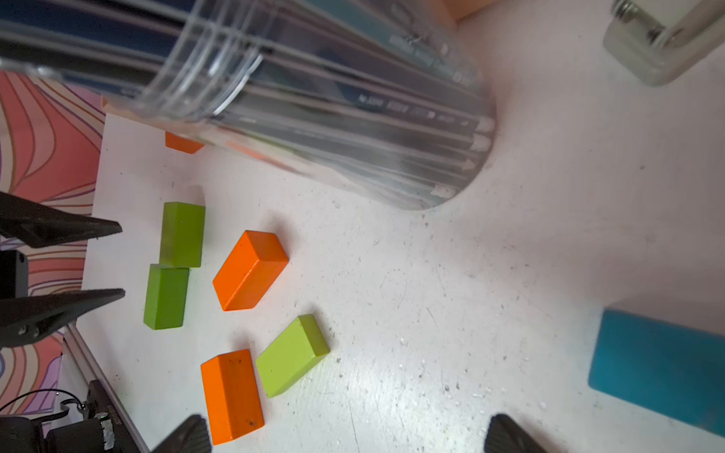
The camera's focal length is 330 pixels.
| range to the spot at pixel (463,113) | 14.7 centimeters |
| the spot at pixel (427,212) depth estimate | 19.3 centimeters |
| the spot at pixel (621,321) distance from lens | 12.6 centimeters |
| the spot at pixel (550,398) camera depth | 14.7 centimeters |
